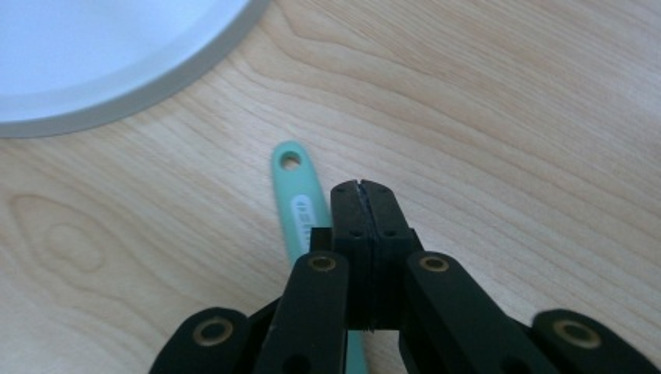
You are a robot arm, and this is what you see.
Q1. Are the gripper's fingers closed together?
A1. Yes, they are closed.

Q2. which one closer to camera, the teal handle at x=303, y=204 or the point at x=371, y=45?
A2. teal handle at x=303, y=204

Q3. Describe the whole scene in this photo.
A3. A black two-fingered gripper reaches in from the bottom over a light wood-grain surface, with its fingers closed together. Partly hidden beneath it is a teal handle with a hole at its end and a pale label. Part of a round, pale object is visible in the top left corner.

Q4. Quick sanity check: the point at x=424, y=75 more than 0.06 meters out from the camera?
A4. Yes

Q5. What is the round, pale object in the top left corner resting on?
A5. A wood-grain surface

